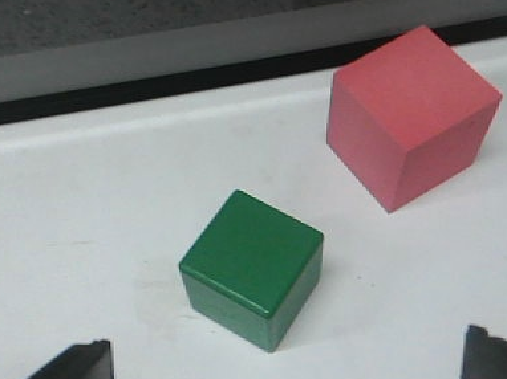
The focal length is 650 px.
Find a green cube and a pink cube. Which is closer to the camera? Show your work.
Green cube: at (251, 270), depth ~ 28.4 cm
Pink cube: at (414, 109), depth ~ 31.5 cm
Compare the depths: 28.4 < 31.5
Closer to the camera: green cube
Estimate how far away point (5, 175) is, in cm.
37.2
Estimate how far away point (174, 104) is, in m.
0.39
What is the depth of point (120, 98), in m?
0.40
